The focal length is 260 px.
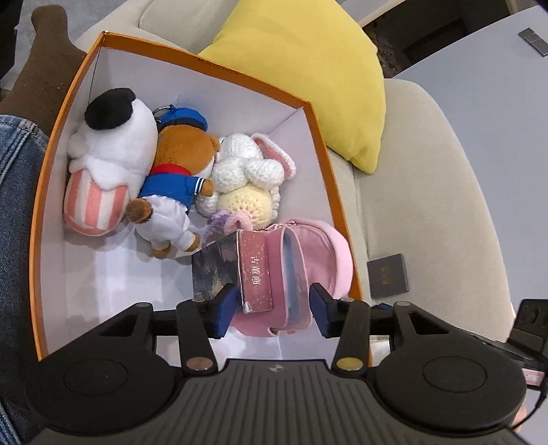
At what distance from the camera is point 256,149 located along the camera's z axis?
0.23 metres

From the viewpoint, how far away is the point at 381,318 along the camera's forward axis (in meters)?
0.09

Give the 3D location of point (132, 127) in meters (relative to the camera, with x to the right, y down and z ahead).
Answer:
(-0.093, -0.065, 0.136)

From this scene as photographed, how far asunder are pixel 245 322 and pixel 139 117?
0.16 metres

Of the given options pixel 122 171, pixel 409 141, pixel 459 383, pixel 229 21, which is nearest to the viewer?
pixel 459 383

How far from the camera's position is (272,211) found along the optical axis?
23.8 centimetres

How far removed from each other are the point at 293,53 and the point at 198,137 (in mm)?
283

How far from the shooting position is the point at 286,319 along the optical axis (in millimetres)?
155

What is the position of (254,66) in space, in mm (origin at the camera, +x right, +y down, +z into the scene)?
(-35, -250, 338)

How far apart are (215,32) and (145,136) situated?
0.35m

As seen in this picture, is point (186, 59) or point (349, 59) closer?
point (186, 59)

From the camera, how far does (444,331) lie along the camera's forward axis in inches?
2.70

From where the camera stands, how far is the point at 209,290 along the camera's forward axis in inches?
7.24

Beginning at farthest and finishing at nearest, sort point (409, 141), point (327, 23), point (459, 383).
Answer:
point (409, 141), point (327, 23), point (459, 383)

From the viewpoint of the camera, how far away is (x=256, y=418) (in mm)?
42

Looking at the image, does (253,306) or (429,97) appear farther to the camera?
(429,97)

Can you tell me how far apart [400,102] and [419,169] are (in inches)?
8.02

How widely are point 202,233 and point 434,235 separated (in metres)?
0.41

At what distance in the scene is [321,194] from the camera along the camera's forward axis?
215mm

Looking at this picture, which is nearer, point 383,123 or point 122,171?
point 122,171

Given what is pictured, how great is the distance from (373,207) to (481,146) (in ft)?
1.47

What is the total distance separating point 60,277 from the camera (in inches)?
5.25

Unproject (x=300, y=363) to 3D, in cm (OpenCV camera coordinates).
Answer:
(0.6, 3.6, 6.1)
